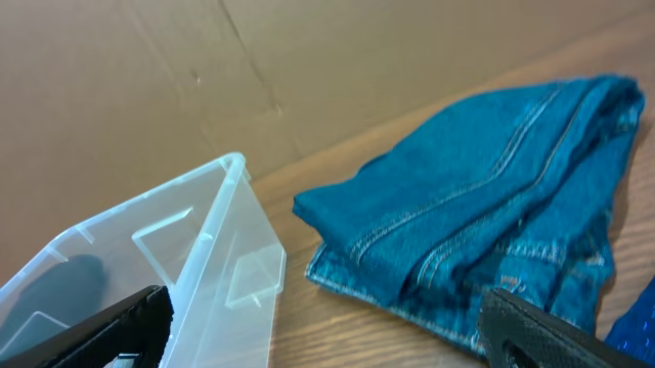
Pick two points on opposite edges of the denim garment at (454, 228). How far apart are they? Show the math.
True size ≈ 24.3 cm
Edge pixels: (315, 255), (612, 199)
Size in pixels = √((612 − 315)² + (255 − 199)²) = 302 px
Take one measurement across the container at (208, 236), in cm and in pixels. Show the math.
True size ≈ 29.5 cm
Edge pixels: (31, 260), (285, 260)
Size in pixels = 285 − 31 = 254 px
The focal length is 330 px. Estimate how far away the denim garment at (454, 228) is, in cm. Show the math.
Depth = focal length × true size / size in pixels = 330 × 24.3 / 302 = 26.6 cm
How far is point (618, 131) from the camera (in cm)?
30.0
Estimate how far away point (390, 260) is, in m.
0.233
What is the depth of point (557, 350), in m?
0.065
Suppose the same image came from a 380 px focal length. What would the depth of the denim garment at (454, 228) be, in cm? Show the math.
Depth = focal length × true size / size in pixels = 380 × 24.3 / 302 = 30.6 cm
